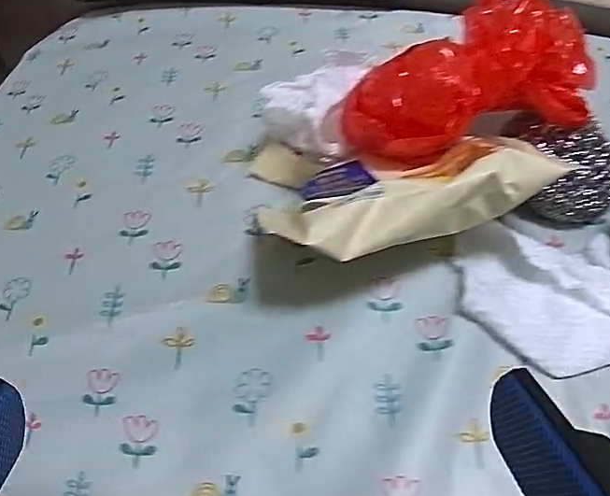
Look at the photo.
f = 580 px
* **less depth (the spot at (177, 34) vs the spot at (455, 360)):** The spot at (455, 360).
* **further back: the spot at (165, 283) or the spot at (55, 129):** The spot at (55, 129).
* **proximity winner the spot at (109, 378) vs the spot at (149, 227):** The spot at (109, 378).
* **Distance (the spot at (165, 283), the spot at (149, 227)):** 3.9cm.
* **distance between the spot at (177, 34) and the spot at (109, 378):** 29.7cm.
